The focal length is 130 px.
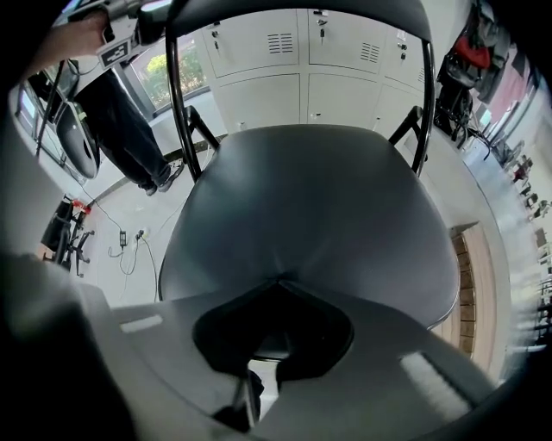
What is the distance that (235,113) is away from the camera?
407mm

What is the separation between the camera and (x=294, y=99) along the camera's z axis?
377 mm

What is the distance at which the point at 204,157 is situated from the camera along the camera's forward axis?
0.864 metres

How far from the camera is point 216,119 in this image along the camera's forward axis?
70.7cm

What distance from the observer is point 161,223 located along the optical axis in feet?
2.002

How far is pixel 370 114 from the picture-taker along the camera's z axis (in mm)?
403

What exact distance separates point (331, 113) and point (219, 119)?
0.718m

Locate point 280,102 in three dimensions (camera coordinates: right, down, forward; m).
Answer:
(0.004, -0.417, 0.383)

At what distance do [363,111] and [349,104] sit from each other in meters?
0.077

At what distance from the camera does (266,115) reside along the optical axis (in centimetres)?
42.9

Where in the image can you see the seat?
(310, 199)

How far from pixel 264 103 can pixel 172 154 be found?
3.118 feet

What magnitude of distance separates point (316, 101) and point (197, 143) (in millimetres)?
912

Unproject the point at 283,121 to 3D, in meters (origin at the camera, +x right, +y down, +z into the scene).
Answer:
(0.015, -0.383, 0.452)

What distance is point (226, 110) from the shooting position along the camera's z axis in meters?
0.394
